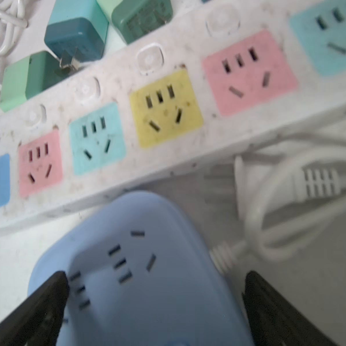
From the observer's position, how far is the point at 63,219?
13.8cm

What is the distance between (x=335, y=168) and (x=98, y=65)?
145 mm

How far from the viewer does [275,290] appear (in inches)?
3.24

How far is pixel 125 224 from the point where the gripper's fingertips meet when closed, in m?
0.029

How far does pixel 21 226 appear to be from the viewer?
0.127 meters

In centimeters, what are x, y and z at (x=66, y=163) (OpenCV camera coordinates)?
(-6.4, -0.5, 11.0)

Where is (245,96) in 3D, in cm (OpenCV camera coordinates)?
(3.4, -3.4, 9.4)

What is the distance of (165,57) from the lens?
108 mm

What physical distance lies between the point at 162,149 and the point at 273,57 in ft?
0.214

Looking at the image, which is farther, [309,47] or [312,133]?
[312,133]

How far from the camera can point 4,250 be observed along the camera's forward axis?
146 mm

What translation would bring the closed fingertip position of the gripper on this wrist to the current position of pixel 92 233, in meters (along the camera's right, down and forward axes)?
(-0.033, -0.020, 0.003)

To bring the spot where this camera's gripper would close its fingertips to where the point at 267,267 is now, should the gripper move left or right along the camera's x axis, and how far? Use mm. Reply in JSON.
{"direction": "right", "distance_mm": 57}

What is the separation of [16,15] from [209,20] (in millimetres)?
210

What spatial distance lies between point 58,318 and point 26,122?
111 mm

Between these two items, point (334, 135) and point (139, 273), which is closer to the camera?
point (139, 273)

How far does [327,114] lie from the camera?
91 millimetres

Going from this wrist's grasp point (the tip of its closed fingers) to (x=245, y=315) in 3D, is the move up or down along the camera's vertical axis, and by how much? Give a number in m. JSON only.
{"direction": "down", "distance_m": 0.018}

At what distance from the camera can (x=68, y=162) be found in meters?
0.110

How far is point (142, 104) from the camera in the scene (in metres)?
0.106

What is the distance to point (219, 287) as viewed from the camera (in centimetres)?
8.3

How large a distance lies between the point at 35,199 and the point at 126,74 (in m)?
0.089

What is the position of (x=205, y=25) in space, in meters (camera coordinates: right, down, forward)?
(0.017, -0.075, 0.106)

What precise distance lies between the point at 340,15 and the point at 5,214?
0.660 feet
